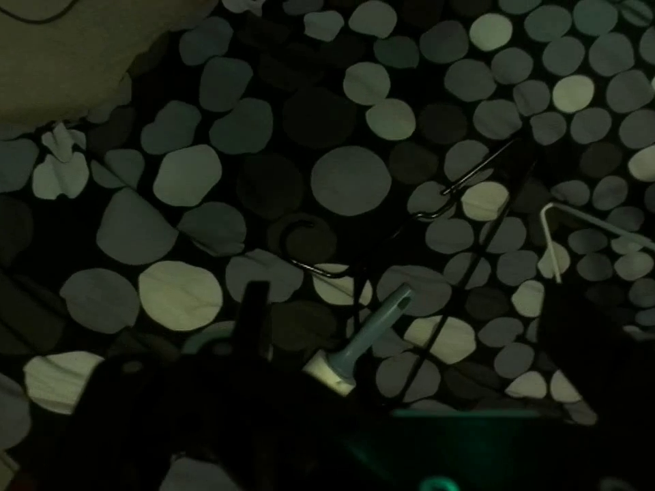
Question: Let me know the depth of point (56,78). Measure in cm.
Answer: Around 118.9 centimeters.

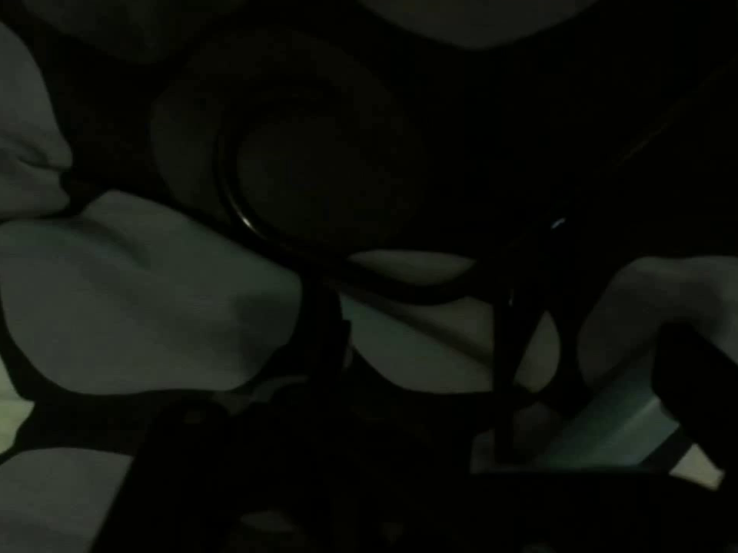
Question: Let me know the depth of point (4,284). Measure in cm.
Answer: Around 17.6 centimeters.

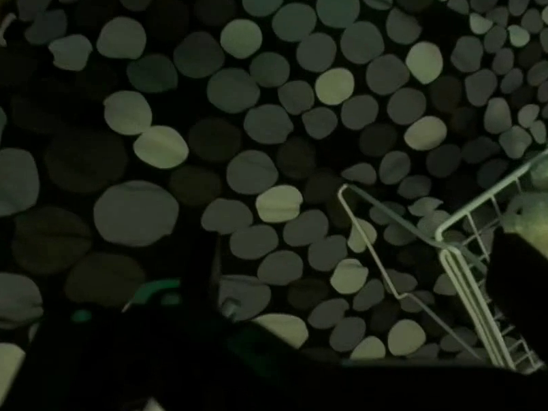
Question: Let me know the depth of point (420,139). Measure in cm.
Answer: Around 57.5 centimeters.

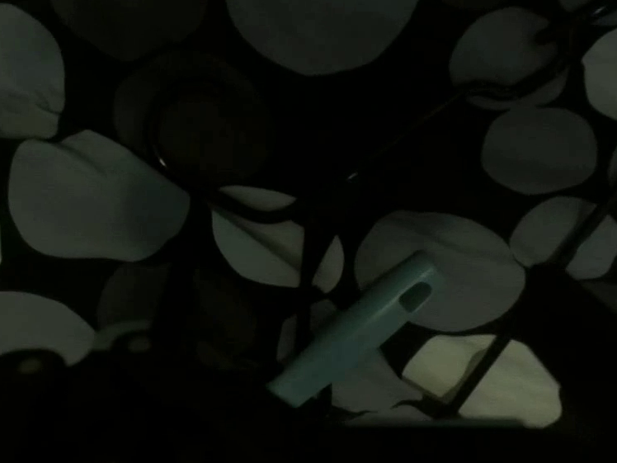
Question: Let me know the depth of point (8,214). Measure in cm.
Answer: Around 29.3 centimeters.

